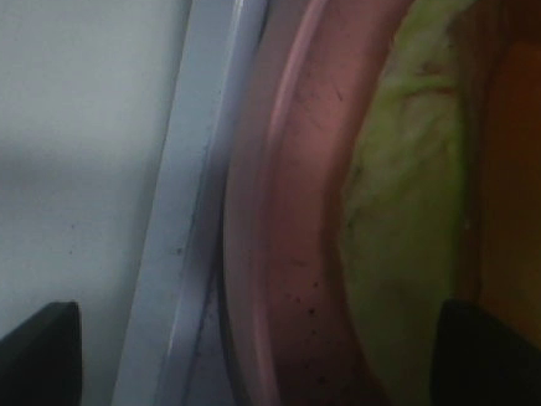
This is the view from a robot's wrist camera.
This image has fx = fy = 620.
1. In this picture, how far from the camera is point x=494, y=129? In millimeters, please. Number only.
138
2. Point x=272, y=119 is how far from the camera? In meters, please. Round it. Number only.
0.11
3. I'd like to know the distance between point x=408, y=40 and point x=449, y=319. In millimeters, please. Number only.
64
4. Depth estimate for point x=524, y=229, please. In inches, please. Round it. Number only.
5
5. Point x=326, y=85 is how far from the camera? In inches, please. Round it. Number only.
6
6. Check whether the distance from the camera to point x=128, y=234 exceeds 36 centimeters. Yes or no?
no
